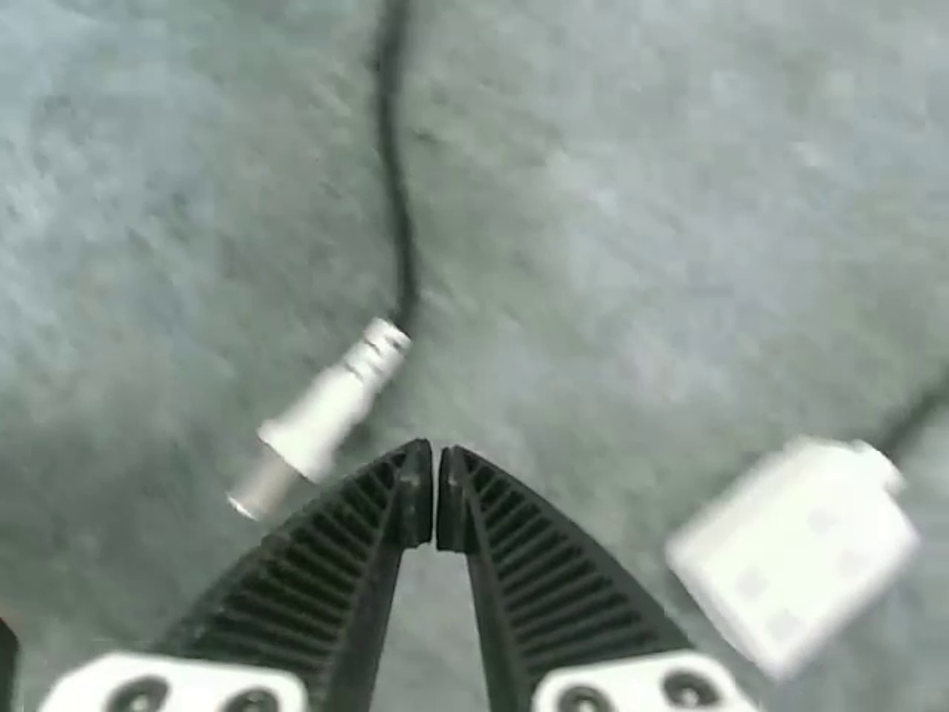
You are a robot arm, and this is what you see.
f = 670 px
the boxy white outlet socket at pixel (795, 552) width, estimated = 6.1 cm.
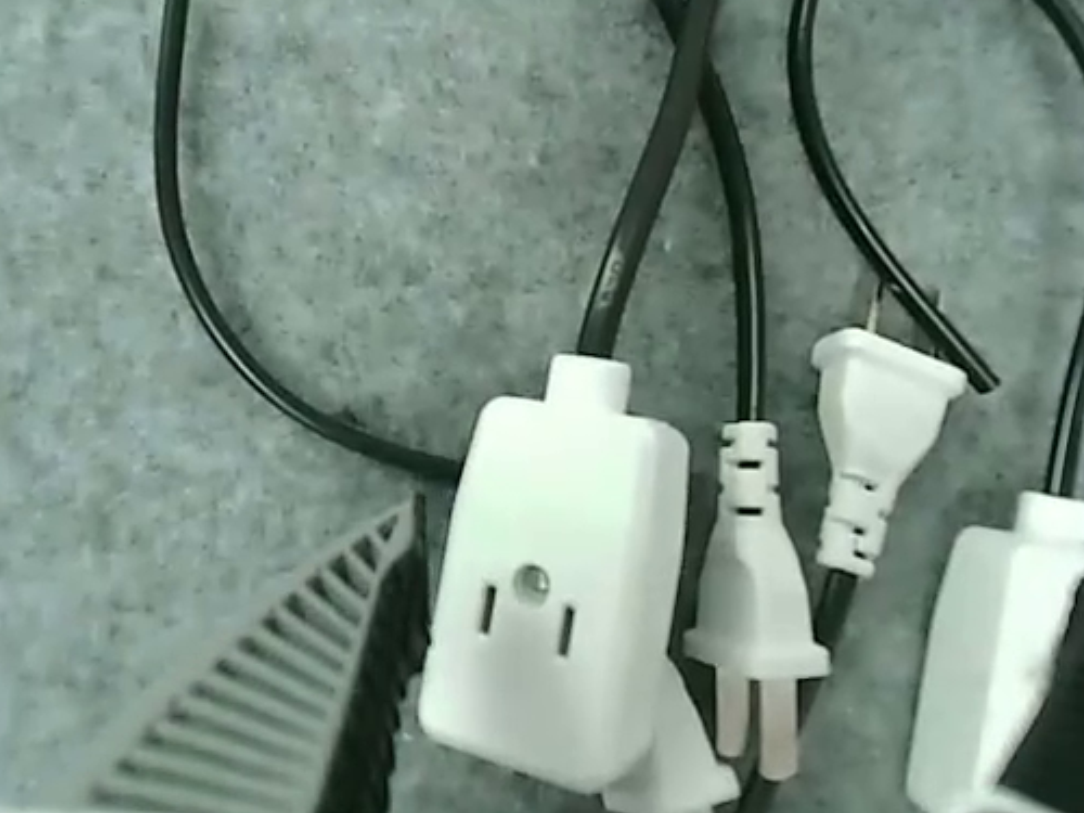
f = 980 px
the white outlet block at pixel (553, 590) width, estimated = 3.0 cm.
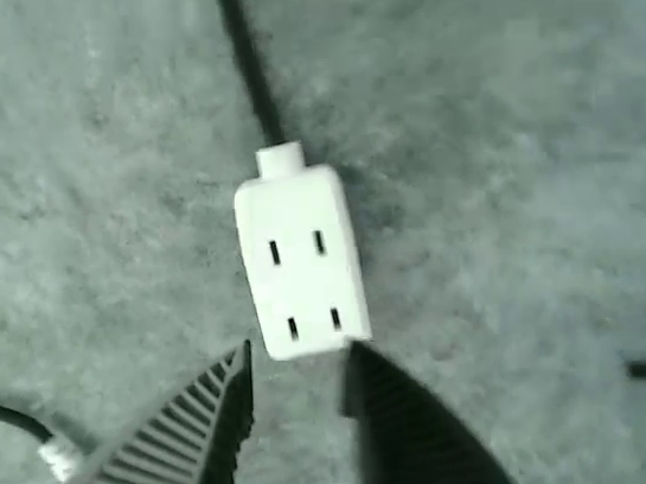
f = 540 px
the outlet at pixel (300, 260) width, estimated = 2.9 cm.
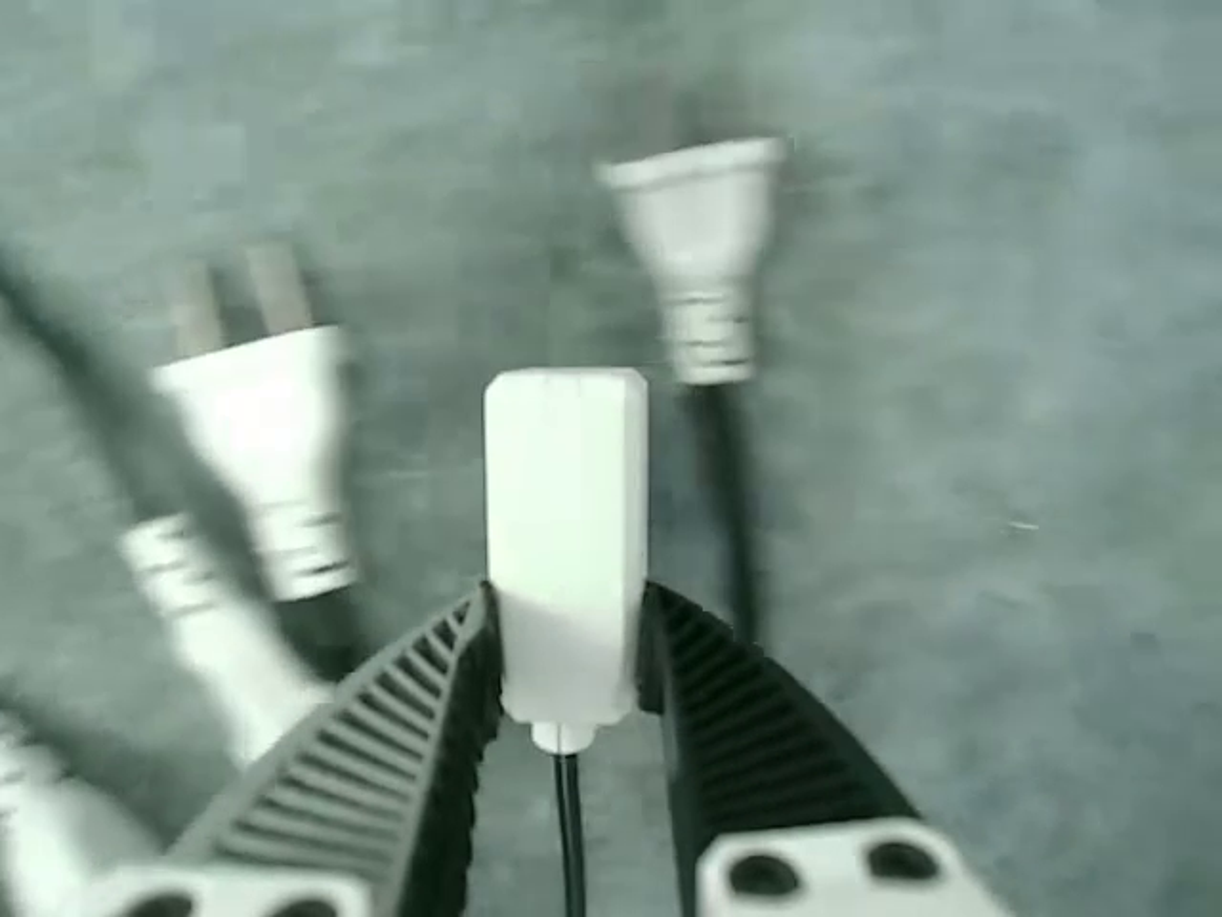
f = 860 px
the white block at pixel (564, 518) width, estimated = 2.2 cm.
